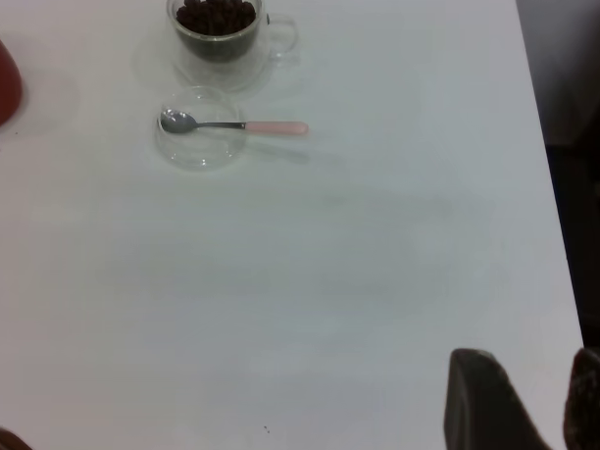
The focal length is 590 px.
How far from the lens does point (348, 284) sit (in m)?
0.493

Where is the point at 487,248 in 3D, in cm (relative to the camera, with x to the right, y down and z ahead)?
(16.1, 2.0, 51.5)

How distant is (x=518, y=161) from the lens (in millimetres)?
560

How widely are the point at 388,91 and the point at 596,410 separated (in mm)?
504

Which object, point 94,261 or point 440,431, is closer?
point 440,431

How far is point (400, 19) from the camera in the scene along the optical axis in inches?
25.14

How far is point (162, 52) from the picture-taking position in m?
0.596

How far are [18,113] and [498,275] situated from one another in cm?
45.1

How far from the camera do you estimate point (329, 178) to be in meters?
0.540

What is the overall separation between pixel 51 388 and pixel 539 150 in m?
0.467

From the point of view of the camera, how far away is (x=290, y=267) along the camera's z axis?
49.8 cm

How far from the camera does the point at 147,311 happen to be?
1.550ft

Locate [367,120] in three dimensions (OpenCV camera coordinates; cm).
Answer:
(6.4, -10.1, 57.3)

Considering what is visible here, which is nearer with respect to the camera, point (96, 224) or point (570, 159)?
point (96, 224)

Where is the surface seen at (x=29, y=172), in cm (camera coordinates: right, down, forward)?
(-23.5, -4.6, 52.3)

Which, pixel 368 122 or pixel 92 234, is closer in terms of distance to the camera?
pixel 92 234

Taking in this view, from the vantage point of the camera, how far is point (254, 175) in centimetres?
53.7

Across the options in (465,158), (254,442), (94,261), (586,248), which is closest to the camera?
(254,442)

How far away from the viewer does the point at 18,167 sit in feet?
1.719

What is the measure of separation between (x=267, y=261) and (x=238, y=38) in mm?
201

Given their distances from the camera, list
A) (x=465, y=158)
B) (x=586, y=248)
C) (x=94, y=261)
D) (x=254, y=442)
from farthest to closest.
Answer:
1. (x=586, y=248)
2. (x=465, y=158)
3. (x=94, y=261)
4. (x=254, y=442)

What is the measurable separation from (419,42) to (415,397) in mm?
364

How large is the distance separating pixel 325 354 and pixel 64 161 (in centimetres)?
28.4
